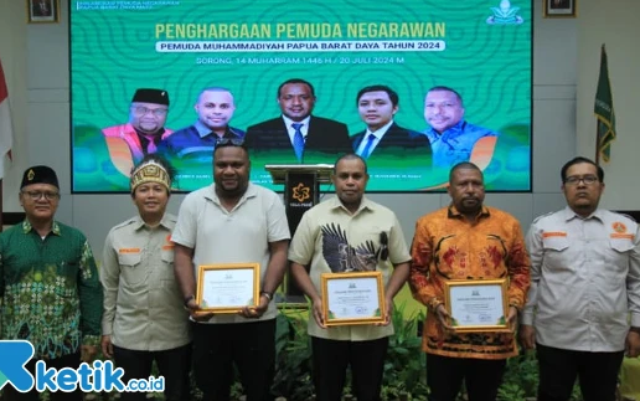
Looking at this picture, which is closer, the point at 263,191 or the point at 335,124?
the point at 263,191

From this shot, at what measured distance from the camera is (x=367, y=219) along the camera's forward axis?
2470 millimetres

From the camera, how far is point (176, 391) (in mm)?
2467

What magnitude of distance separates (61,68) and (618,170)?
6.89m

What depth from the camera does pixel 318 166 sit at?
4250 mm

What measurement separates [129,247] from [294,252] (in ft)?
2.35

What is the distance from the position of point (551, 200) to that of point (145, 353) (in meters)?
5.51

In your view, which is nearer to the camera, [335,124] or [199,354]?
[199,354]

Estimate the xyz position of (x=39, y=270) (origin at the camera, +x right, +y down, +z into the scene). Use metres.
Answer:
(-1.18, 0.29, 2.39)

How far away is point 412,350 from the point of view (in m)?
3.26

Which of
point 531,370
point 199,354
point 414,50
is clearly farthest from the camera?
point 414,50

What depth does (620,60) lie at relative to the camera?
22.9 ft

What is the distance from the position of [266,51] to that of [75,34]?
2.24 metres

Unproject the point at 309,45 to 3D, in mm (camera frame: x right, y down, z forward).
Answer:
(-123, -1809, 6591)

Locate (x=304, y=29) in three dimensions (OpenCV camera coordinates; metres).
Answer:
(-0.18, -2.00, 6.58)

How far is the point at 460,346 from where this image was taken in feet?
7.82

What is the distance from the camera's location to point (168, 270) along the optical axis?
248 cm

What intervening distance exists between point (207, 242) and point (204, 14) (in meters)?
4.83

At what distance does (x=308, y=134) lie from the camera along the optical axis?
665 cm

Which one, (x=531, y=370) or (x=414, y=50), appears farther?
(x=414, y=50)

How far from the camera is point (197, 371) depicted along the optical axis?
245cm

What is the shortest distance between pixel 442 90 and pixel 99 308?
5039 millimetres

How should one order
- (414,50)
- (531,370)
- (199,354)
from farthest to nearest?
(414,50), (531,370), (199,354)
